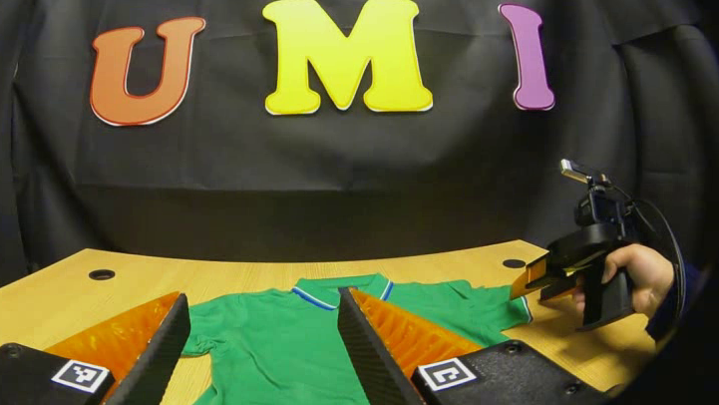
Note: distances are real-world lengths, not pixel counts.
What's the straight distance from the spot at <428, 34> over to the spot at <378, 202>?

41.6 centimetres.

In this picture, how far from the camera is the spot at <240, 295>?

45.2 centimetres.

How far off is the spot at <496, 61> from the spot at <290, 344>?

71.0 centimetres.

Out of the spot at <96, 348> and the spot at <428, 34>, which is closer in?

The spot at <96, 348>.

